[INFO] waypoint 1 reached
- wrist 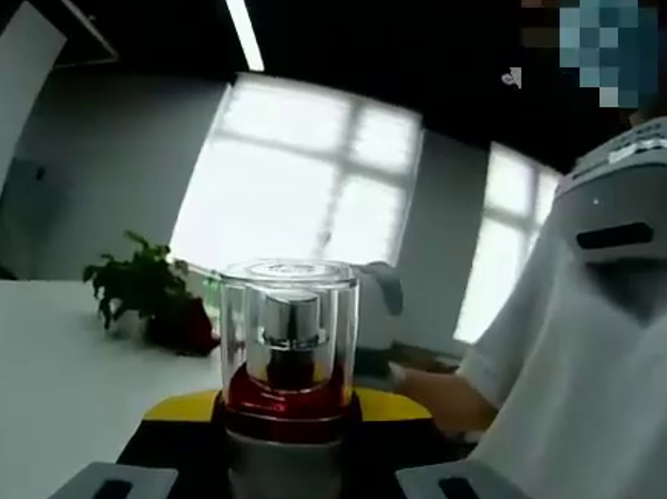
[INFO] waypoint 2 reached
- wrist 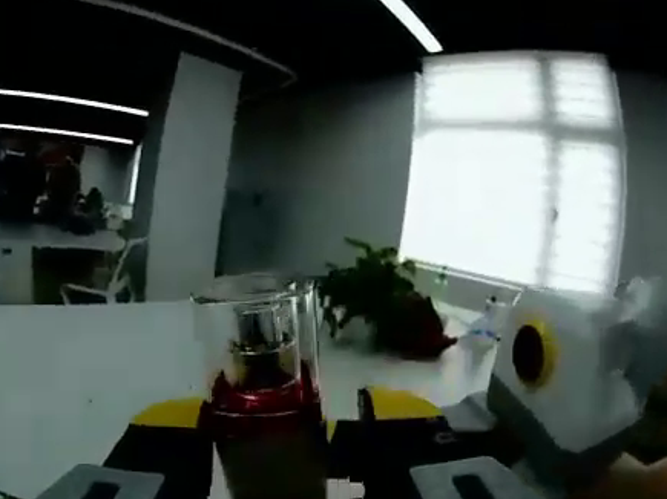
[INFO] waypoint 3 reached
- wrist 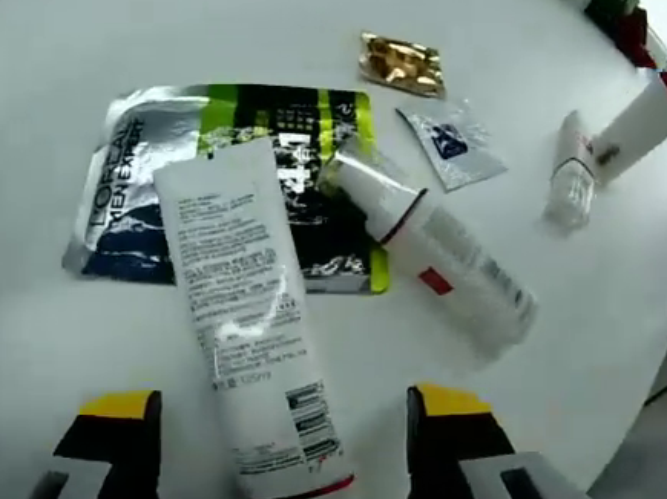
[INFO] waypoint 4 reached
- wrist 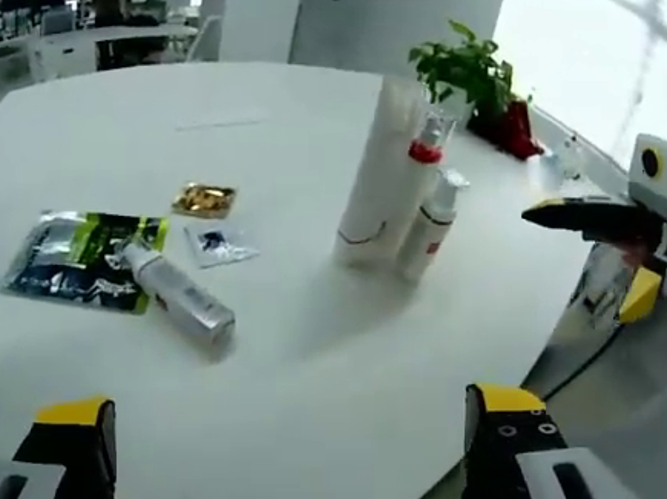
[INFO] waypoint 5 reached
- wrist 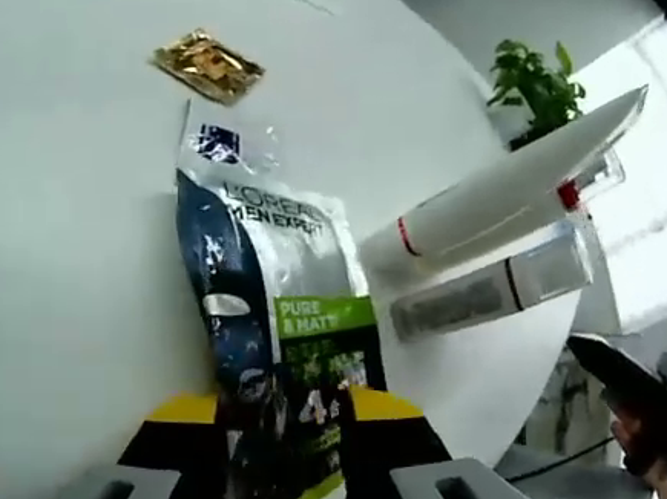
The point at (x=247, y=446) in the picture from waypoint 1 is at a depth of 0.3 ft.
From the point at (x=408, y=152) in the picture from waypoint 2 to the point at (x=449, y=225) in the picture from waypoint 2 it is 2.3 ft.
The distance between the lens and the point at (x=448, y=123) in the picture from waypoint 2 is 7.9 ft.
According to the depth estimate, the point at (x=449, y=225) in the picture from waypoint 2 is 8.0 ft from the camera.
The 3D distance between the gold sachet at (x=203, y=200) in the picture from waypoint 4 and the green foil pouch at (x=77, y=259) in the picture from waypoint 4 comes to 0.5 ft.
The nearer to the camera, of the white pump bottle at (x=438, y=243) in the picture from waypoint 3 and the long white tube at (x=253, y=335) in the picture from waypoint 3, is the long white tube.
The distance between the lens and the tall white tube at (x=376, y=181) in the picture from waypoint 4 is 0.9 ft.
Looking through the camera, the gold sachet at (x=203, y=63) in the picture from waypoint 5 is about 0.6 ft away.
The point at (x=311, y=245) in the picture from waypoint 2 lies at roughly 10.3 ft from the camera.
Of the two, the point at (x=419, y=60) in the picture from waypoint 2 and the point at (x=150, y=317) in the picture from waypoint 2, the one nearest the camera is the point at (x=150, y=317) in the picture from waypoint 2.
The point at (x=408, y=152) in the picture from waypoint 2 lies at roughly 8.5 ft from the camera.
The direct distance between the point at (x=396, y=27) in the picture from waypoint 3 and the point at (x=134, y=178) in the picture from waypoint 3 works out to 0.8 ft.
